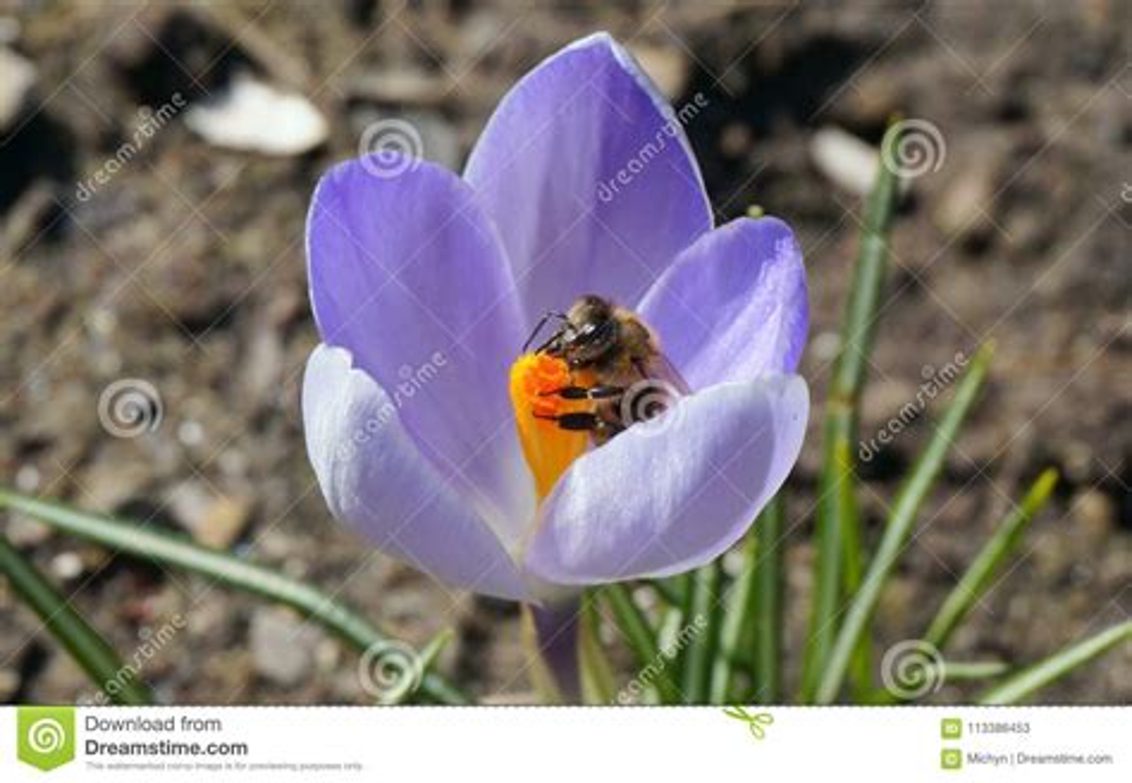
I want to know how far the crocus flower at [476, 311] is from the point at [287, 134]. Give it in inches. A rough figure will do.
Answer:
5 in.
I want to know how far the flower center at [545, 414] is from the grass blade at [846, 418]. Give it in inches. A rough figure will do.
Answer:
2 in.
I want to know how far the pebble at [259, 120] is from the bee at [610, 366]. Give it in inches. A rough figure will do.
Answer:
5 in.
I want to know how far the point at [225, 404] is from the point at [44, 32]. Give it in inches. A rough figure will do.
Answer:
2 in.
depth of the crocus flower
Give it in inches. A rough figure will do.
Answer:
8 in.
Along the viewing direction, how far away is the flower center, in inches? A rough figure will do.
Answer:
8 in.
